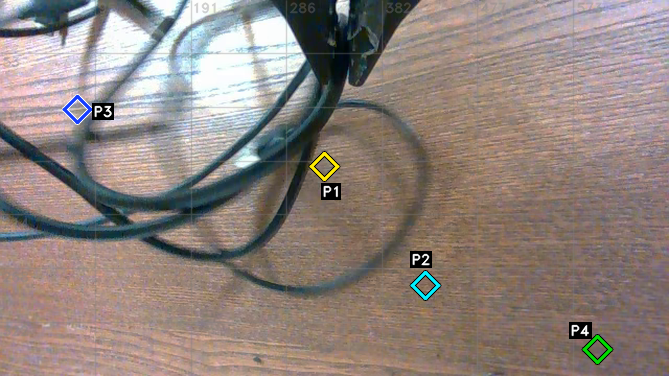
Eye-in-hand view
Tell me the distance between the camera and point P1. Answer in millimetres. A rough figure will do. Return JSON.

{"estimate_mm": 169}

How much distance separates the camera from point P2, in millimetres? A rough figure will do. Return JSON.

{"estimate_mm": 155}

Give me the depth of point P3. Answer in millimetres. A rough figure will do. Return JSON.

{"estimate_mm": 225}

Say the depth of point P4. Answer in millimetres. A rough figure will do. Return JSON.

{"estimate_mm": 134}

